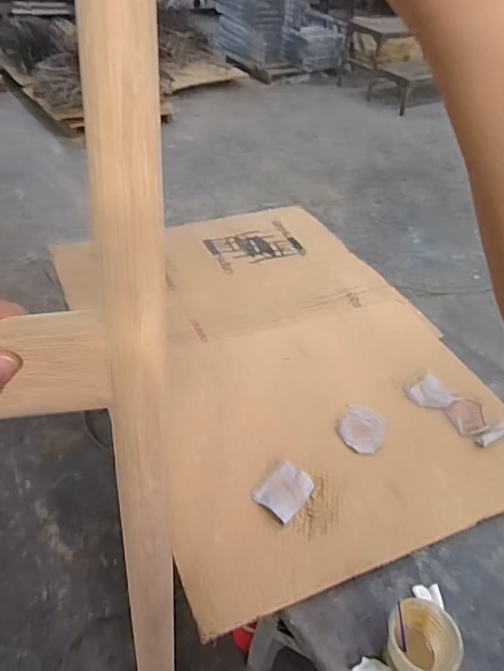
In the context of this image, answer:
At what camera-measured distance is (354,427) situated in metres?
1.208

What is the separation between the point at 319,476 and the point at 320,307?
62.2 centimetres

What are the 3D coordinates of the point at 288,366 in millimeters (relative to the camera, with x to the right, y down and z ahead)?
(101, 86, 1355)

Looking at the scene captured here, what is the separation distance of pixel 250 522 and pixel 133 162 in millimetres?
886

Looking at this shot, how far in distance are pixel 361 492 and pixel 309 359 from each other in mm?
425

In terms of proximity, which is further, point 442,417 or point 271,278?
point 271,278

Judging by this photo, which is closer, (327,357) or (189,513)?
(189,513)

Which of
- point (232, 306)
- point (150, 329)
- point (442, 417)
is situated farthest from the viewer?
point (232, 306)

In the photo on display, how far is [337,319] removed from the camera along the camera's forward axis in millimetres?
1529

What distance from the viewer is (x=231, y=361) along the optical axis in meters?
1.350

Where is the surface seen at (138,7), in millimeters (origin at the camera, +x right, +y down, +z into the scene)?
(-48, -140, 216)

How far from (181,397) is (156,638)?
2.695ft

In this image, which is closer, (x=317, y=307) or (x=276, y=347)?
(x=276, y=347)

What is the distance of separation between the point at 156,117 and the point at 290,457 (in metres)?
0.980

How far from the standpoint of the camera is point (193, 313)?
1496 millimetres

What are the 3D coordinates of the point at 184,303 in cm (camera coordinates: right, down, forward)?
(-20.9, -9.8, 152.4)

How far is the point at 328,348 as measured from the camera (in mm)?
1428

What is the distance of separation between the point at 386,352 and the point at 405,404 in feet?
0.637

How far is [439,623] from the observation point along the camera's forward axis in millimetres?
790

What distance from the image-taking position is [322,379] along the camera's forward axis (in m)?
1.332

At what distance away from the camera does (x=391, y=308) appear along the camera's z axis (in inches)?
62.14

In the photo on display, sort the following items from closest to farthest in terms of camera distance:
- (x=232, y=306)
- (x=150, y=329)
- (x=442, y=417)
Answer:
(x=150, y=329) < (x=442, y=417) < (x=232, y=306)

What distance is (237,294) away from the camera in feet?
5.198
